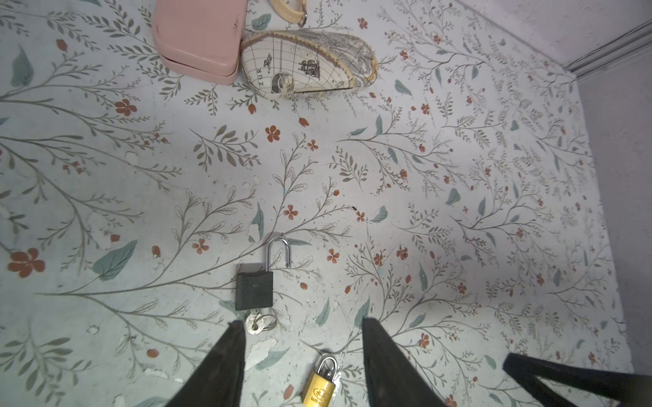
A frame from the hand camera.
Can you tell how far the pink case at 197,35 is from the camera?
=> Depth: 19.7 centimeters.
is the point at 497,353 behind the point at 146,39 depth-wise
(yes/no)
=> yes
How far from the key at 253,324 is the flowered table at 458,176?
=> The distance is about 33.0 centimeters.
Estimate the distance between the camera and the key at 253,324.
=> 19.8 centimeters, roughly.
What distance separates the flowered table at 458,176 from the camera?
=> I'd estimate 33.4 centimeters.
Estimate how far from the lens the map-printed case at 307,63 is.
=> It's roughly 22.4 centimeters from the lens.
